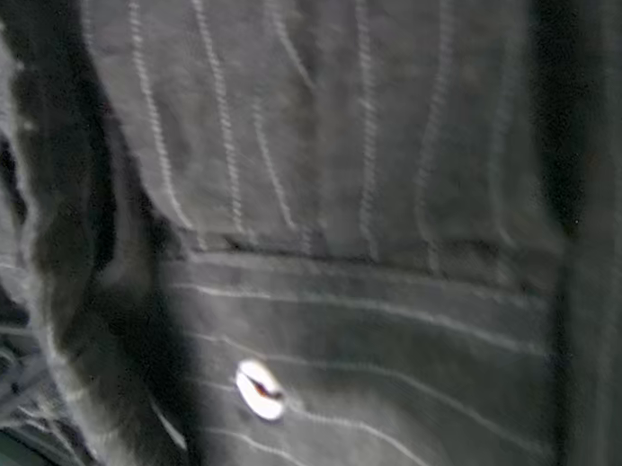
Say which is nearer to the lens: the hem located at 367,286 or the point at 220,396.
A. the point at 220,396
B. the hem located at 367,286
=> B.
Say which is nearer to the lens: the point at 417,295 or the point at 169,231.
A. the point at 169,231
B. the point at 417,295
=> B.
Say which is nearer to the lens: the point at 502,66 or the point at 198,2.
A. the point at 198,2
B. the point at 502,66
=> B.
